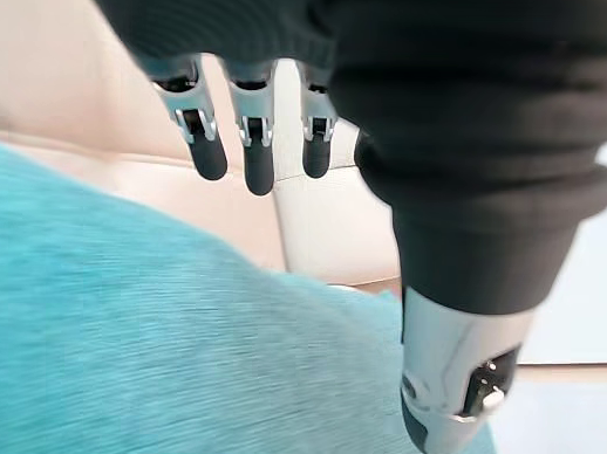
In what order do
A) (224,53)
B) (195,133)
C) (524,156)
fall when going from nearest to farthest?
(524,156) < (224,53) < (195,133)

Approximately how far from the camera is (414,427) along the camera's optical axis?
3.26 inches

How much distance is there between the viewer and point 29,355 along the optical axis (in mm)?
89

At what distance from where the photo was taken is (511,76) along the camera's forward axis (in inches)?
1.82

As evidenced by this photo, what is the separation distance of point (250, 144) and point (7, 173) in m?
0.093

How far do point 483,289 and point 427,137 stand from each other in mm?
27

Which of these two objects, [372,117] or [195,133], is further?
[195,133]

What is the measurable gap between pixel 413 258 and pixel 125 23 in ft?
0.239

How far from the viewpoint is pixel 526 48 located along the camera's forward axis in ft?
0.147

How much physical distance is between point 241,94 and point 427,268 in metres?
0.115

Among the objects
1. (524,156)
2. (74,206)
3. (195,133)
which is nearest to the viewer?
(524,156)

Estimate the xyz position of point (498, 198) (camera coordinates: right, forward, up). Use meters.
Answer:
(0.028, 0.051, 0.004)

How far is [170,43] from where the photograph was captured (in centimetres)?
7.8

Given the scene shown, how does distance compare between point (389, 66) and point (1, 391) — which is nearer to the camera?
point (389, 66)

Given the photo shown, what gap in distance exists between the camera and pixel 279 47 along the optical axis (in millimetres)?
69

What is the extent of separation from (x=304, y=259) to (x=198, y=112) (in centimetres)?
48.5

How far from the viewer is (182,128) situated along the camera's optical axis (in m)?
0.148

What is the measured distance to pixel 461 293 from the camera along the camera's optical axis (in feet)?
0.194

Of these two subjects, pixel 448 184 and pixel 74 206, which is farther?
pixel 74 206

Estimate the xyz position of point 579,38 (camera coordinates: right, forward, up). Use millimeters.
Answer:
(34, 44, 23)

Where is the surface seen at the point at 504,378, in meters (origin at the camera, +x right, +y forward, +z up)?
(0.042, 0.069, -0.031)

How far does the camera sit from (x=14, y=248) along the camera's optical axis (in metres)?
0.103
